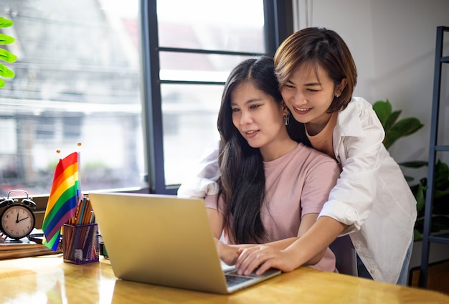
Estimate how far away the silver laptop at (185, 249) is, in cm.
109.5
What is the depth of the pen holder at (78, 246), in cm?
146.9
